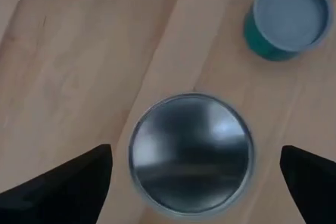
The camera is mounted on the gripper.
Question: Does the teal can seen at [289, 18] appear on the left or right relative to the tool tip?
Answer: right

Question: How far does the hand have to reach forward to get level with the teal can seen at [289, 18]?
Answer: 12.5 centimetres

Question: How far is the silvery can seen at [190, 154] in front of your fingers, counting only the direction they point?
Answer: 1.7 centimetres

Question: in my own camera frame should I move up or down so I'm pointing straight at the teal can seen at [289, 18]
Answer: up

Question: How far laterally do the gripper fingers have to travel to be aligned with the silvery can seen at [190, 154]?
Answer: 0.4 centimetres left

